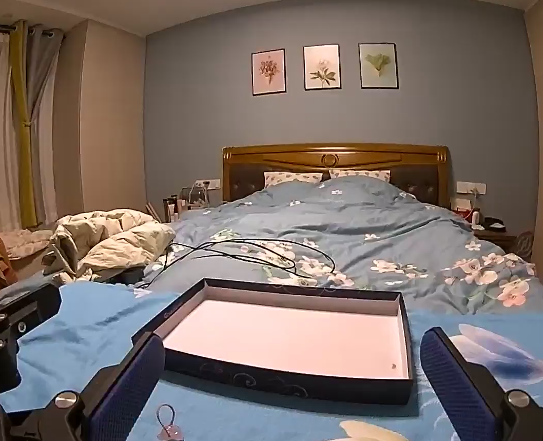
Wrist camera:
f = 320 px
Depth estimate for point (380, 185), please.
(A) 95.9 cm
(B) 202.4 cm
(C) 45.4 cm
(B)

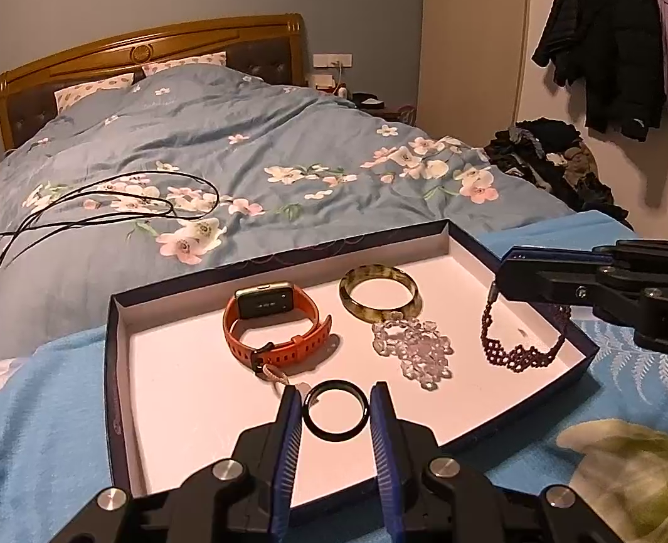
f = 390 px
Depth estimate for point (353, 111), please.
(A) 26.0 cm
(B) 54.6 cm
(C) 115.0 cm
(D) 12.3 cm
(C)

